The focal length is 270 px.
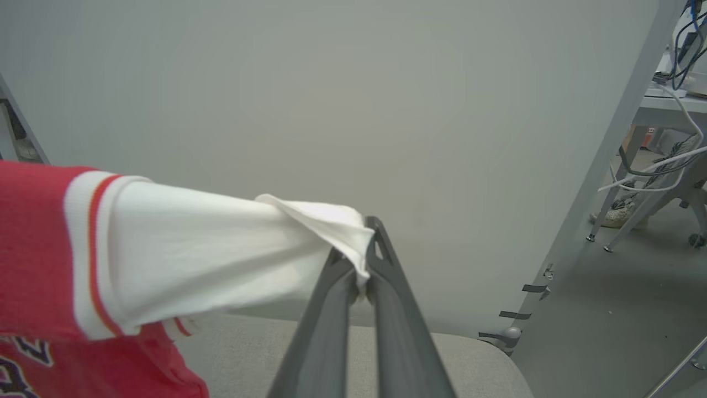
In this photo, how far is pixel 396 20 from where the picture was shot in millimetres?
369

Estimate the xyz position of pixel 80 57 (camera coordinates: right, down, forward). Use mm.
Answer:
(-516, -268, 485)

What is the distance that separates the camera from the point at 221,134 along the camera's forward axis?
1.675 feet

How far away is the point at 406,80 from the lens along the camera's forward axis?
40.5 centimetres

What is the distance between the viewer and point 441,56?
0.381 meters

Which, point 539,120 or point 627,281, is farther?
point 627,281

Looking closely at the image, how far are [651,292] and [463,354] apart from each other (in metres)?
1.133

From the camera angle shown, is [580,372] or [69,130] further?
[580,372]

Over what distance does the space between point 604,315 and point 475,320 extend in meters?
0.678

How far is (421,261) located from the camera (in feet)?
1.887

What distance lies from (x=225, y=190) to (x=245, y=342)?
0.989 feet

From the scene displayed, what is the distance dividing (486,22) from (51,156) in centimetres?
97.7

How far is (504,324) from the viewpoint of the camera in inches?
24.76

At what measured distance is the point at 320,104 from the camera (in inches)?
17.59

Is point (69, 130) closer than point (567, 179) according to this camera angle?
No

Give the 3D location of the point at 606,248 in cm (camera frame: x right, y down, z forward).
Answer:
(119.4, 23.6, 123.3)

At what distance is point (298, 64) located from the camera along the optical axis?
424mm
